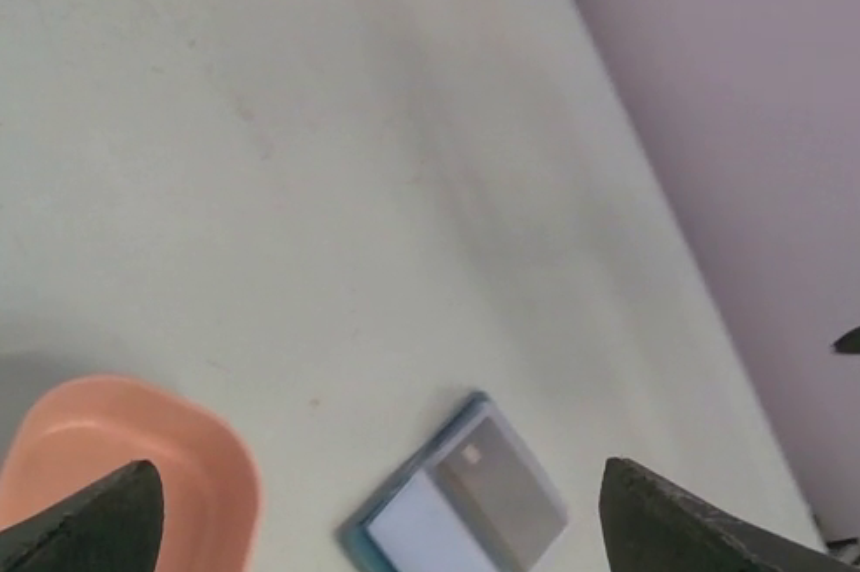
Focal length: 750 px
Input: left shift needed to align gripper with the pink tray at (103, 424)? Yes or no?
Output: Yes
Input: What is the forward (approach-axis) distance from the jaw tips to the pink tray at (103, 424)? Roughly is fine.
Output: 11 cm
